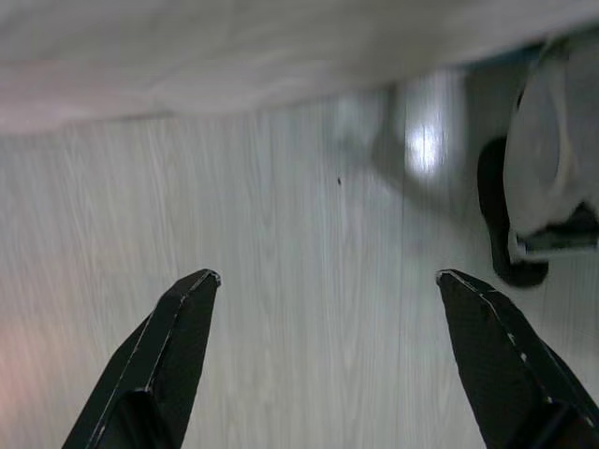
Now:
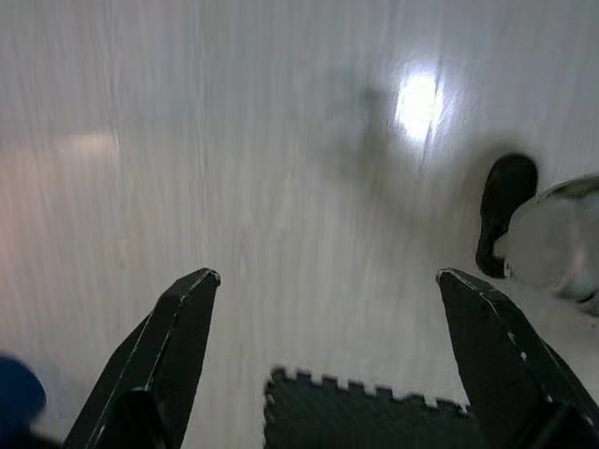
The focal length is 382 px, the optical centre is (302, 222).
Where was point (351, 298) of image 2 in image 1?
out of view
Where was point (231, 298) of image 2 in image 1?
out of view
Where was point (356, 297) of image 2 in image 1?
out of view
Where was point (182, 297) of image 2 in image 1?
on the gripper
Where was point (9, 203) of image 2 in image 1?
out of view
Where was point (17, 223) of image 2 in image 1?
out of view
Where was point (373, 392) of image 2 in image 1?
out of view
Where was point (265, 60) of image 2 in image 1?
[231, 241]
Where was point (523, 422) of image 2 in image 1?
on the gripper
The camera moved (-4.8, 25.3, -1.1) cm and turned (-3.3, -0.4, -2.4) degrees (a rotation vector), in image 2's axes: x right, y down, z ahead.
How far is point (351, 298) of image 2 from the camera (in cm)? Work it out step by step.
Same point in image 1: out of view, so can't triangulate
Depth by eye ~ 69.2 cm
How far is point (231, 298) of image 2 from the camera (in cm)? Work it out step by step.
Same point in image 1: out of view, so can't triangulate
Depth by eye ~ 75.6 cm
